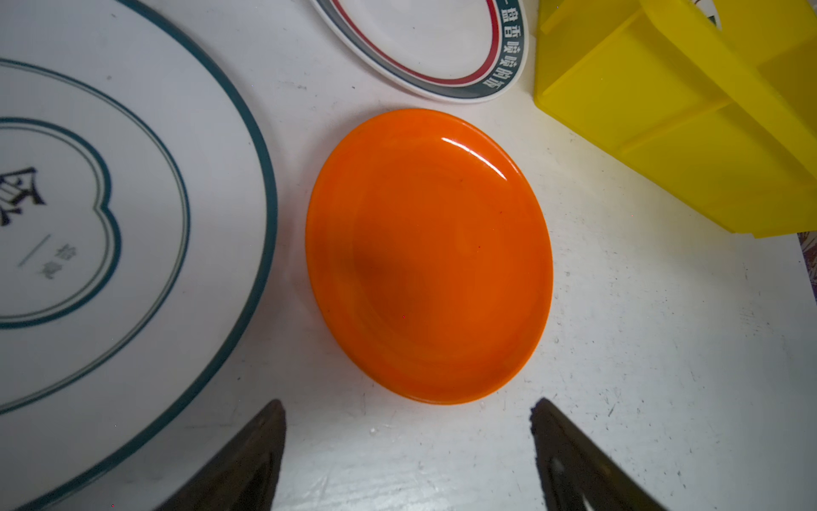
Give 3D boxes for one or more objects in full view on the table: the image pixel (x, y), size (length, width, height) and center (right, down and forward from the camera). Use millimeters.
- orange plate: [429, 256]; [147, 146, 16]; [20, -4, 166] mm

